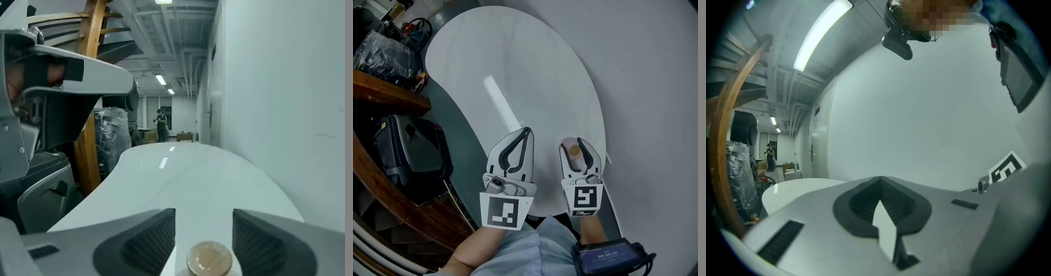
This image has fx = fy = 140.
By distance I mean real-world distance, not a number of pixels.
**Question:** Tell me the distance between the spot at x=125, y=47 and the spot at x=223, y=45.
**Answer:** Close to 1.48 m.

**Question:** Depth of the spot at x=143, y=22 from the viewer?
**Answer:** 1.77 m.

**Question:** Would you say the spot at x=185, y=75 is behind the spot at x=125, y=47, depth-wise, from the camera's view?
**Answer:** yes

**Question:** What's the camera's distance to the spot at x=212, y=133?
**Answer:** The spot at x=212, y=133 sits about 1.60 m away.

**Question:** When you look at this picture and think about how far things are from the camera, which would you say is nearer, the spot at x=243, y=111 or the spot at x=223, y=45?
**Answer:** Looks like the spot at x=243, y=111.

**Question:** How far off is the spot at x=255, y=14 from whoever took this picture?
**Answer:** Roughly 0.40 m.

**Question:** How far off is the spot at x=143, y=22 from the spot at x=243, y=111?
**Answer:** I'd say 2.10 m.

